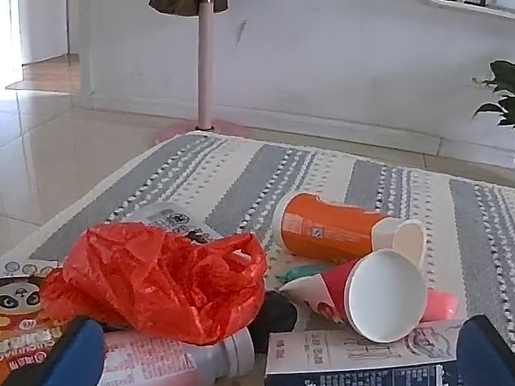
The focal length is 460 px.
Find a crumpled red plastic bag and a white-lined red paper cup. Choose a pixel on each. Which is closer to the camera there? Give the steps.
Crumpled red plastic bag: at (160, 279), depth ≈ 22.0 cm
White-lined red paper cup: at (377, 294), depth ≈ 24.5 cm
Depths: 22.0 < 24.5
Closer: crumpled red plastic bag
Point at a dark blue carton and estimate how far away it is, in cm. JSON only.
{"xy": [362, 381], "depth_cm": 21.5}
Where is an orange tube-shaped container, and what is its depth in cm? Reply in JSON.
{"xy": [340, 227], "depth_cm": 34.5}
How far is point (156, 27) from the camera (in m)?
1.757
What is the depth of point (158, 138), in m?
1.680
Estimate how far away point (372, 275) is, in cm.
24.7
